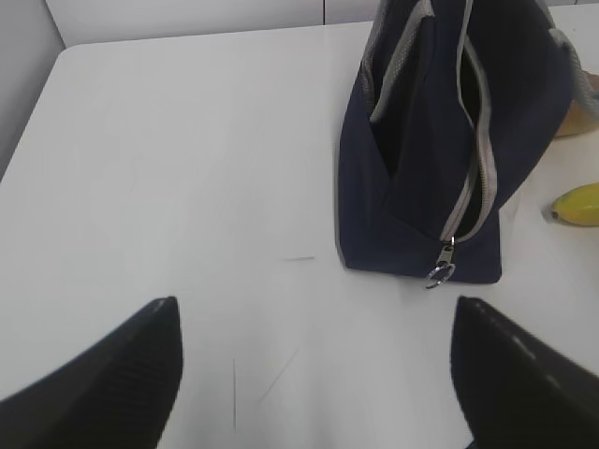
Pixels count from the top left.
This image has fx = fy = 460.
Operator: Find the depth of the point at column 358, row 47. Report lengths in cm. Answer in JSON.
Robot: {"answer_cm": 53.7}
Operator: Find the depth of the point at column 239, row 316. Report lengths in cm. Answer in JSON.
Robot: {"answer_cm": 34.4}
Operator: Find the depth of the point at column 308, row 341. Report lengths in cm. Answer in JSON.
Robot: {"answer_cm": 32.9}
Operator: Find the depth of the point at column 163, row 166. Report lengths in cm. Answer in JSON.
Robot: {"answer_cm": 43.8}
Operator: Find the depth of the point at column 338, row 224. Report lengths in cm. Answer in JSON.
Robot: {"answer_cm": 39.6}
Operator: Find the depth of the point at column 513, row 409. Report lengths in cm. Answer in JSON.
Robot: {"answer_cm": 8.8}
